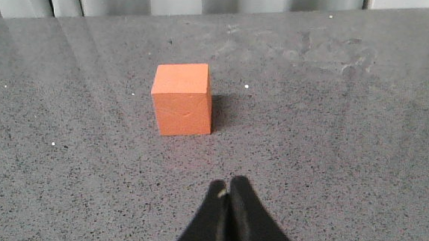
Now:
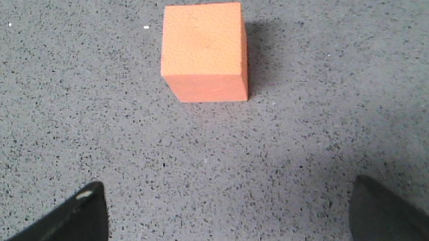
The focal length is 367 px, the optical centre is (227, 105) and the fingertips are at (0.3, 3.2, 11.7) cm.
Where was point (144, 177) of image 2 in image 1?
[122, 180]
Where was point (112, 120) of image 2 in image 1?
[103, 146]
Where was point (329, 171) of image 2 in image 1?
[271, 171]
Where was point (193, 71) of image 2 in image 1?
[174, 91]
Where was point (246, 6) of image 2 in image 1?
[212, 87]
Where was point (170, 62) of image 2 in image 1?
[158, 87]
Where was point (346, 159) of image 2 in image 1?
[283, 165]
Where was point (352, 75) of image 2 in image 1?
[285, 120]
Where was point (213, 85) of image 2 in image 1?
[186, 108]
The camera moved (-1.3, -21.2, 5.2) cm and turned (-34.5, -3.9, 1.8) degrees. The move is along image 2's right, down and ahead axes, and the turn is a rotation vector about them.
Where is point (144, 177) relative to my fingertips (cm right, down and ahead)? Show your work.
Match in image 1: (122, 180)
Lens distortion: small
With the camera's turn undone = (122, 180) rotated by (34.5, 3.9, -1.8) degrees = (143, -47)
Parallax in y = -47 - 177 = -224 px
Pixels from centre = -47 - 105 = -152 px
Depth = (focal length × move down - pixels from centre × move ahead) / parallax = (367 × (-21.2) - (-152) × 5.2) / (-224) = (-7780.4 - (-790.4)) / (-224) = -6990 / (-224) = 31.2 cm
Right of the camera = (x - centre x) × depth / focal length = (144 - 227) × 31.2 / 367 = -7.1 cm
Down from the camera = (y - centre y) × depth / focal length = (177 - 105) × 31.2 / 367 = 6.1 cm
Offset = (right, down, depth) - fingertips = (-7.1, 6.1, 31.2) - (0.3, 3.2, 11.7) = (-7.4, 2.9, 19.5) cm
Is that point where the fingertips would close? no
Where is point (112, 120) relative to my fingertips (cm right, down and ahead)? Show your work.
Match in image 1: (103, 146)
Lens distortion: small
With the camera's turn undone = (103, 146) rotated by (34.5, 3.9, -1.8) degrees = (115, -85)
Parallax in y = -85 - 120 = -205 px
Pixels from centre = -85 - 105 = -190 px
Depth = (focal length × move down - pixels from centre × move ahead) / parallax = (367 × (-21.2) - (-190) × 5.2) / (-205) = (-7780.4 - (-988)) / (-205) = -6792.4 / (-205) = 33.1 cm
Right of the camera = (x - centre x) × depth / focal length = (112 - 227) × 33.1 / 367 = -10.4 cm
Down from the camera = (y - centre y) × depth / focal length = (120 - 105) × 33.1 / 367 = 1.4 cm
Offset = (right, down, depth) - fingertips = (-10.4, 1.4, 33.1) - (0.3, 3.2, 11.7) = (-10.7, -1.8, 21.4) cm
Is that point where the fingertips would close? no
